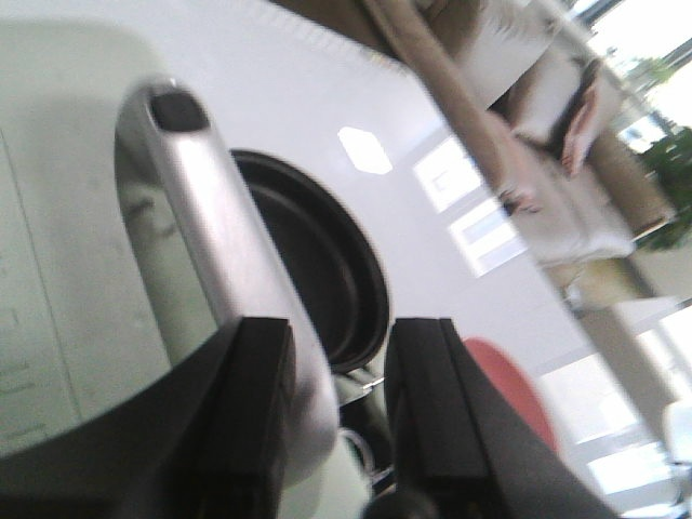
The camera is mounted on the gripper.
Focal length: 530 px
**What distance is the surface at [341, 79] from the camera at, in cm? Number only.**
76.0

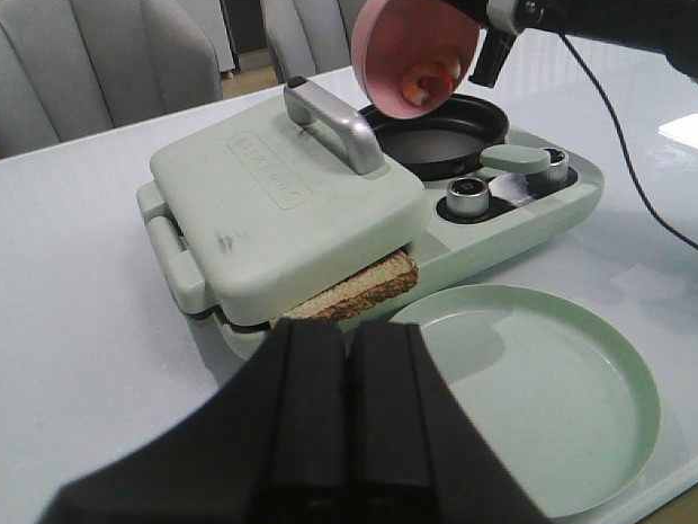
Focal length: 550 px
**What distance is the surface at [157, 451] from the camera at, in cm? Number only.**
7.1

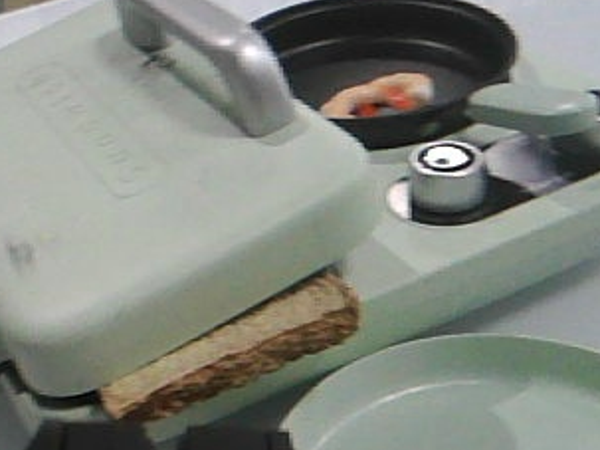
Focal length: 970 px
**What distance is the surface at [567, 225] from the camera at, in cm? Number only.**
45.2

